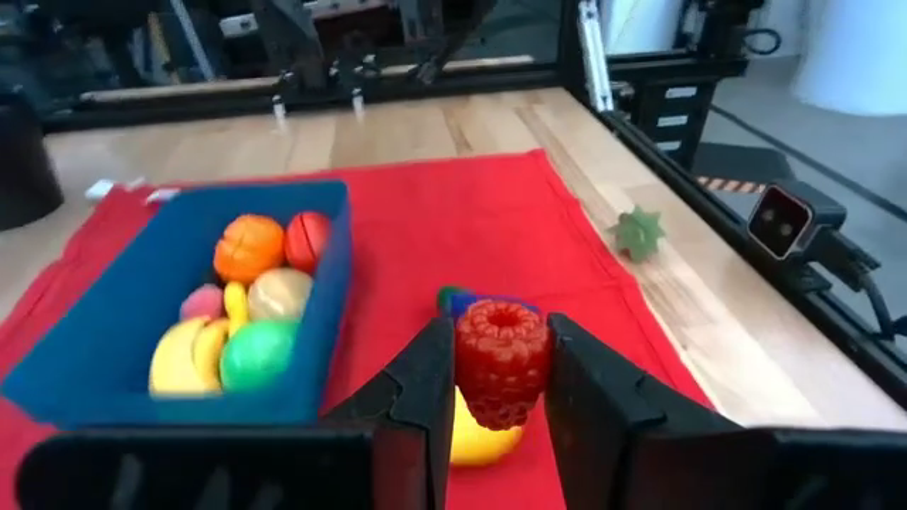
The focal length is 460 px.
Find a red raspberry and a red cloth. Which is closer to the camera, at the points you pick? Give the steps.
Red raspberry: at (499, 363), depth: about 8.6 cm
Red cloth: at (551, 242), depth: about 36.7 cm
Comparison: 8.6 < 36.7
Answer: red raspberry
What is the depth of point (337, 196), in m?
0.331
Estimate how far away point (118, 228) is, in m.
0.409
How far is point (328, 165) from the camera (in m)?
0.499
